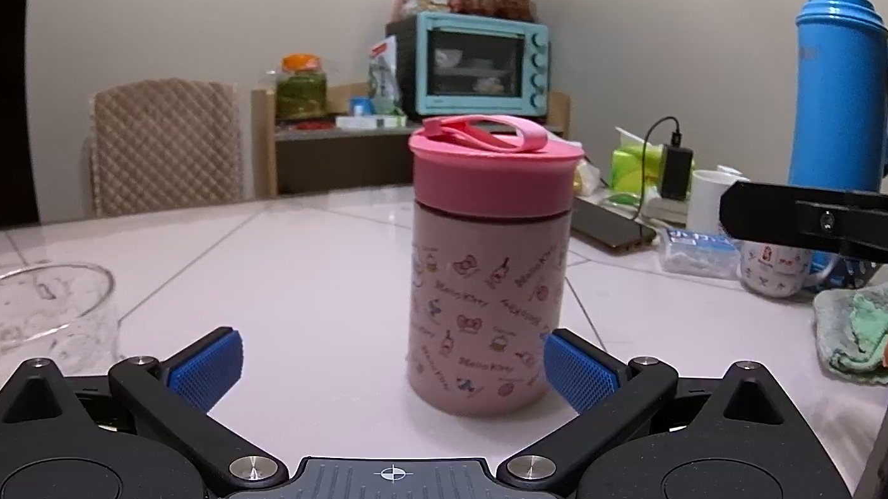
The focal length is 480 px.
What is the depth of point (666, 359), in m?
0.275
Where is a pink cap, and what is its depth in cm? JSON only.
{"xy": [469, 172], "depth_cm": 20.8}
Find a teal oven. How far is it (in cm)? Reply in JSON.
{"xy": [459, 64], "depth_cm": 130.8}
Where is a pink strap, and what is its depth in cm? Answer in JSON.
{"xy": [532, 137], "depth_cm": 21.7}
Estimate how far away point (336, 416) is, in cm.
24.0
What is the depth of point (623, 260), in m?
0.452
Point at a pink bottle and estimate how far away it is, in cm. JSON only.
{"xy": [493, 200], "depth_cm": 20.8}
